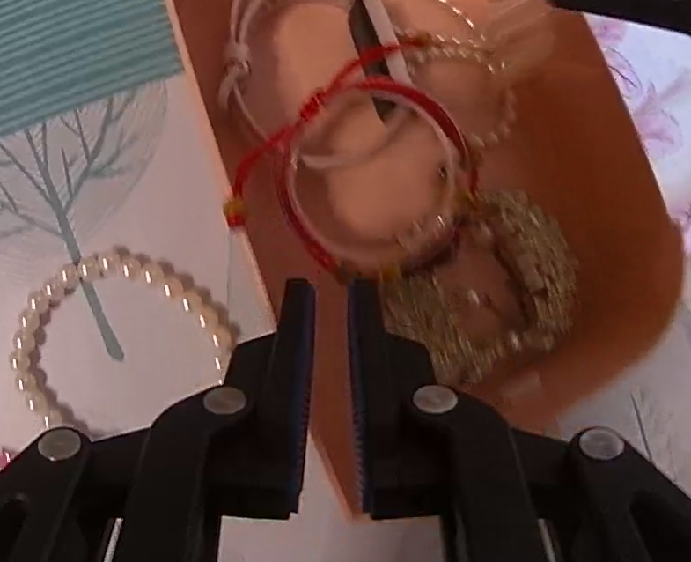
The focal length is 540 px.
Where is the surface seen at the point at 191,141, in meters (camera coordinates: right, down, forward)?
(-0.052, -0.045, 0.171)

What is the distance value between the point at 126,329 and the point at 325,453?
7.8cm

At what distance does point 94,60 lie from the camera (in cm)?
16.3

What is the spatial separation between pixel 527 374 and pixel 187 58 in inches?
5.57

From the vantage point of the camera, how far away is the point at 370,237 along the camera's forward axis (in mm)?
180

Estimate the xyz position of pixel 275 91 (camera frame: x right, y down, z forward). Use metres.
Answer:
(-0.024, -0.064, 0.173)

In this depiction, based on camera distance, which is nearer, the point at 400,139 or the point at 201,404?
the point at 201,404

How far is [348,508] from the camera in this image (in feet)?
0.43

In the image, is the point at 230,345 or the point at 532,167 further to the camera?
the point at 532,167

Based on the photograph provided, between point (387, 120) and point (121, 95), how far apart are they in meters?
0.09

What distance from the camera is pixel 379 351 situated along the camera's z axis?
100mm

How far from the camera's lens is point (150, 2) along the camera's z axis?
0.546ft

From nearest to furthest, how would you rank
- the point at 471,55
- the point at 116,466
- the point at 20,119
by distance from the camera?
the point at 116,466 < the point at 20,119 < the point at 471,55

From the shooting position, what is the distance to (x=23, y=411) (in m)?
0.16

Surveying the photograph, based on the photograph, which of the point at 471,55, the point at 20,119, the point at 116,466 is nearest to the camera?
the point at 116,466

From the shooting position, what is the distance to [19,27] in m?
0.16

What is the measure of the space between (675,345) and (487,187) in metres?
0.12

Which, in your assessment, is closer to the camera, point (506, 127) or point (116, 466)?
point (116, 466)

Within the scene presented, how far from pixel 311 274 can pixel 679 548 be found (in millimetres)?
135

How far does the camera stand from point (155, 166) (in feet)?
0.55

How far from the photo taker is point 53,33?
0.16 metres

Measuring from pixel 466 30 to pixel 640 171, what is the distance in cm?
8.7

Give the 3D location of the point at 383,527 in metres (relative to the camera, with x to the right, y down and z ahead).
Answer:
(0.014, 0.092, 0.185)
